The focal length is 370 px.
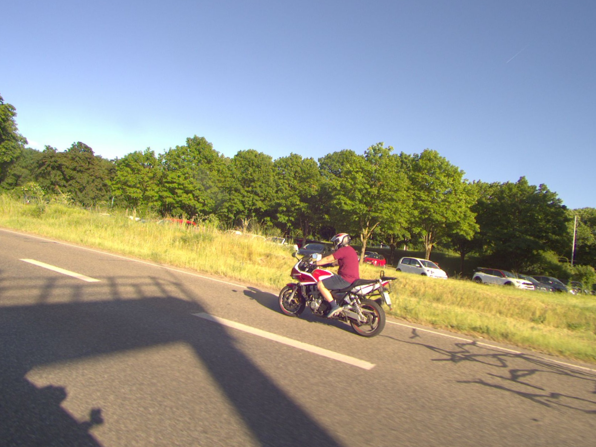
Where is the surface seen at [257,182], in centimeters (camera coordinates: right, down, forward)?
(-497, -483, 4527)

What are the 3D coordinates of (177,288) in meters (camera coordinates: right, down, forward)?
(-2.79, 1.43, 8.50)

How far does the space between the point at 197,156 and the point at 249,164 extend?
11422 millimetres

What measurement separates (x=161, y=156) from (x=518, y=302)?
5332 cm

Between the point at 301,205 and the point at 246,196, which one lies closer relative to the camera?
the point at 301,205

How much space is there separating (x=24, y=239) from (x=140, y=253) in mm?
4690

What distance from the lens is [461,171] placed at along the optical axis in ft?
127

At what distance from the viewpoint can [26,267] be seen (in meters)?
8.43

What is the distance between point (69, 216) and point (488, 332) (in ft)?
77.5

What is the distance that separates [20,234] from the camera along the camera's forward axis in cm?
1653

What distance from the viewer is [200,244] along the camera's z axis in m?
17.3

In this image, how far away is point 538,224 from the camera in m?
41.2

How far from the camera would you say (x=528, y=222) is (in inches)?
1666

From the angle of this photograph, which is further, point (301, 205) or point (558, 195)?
point (558, 195)

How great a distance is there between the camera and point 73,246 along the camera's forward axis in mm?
14403

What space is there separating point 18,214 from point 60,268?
18948 millimetres

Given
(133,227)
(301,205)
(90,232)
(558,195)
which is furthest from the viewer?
(558,195)

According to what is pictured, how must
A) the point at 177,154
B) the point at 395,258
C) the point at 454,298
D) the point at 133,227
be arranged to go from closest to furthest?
the point at 454,298, the point at 133,227, the point at 177,154, the point at 395,258

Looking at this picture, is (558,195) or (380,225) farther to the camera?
(558,195)

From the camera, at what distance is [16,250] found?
36.1ft

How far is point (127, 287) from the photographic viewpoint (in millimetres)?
7795

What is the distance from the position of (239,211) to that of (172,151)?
19561mm

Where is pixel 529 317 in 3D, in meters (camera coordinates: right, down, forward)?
(6.70, 2.62, 10.83)
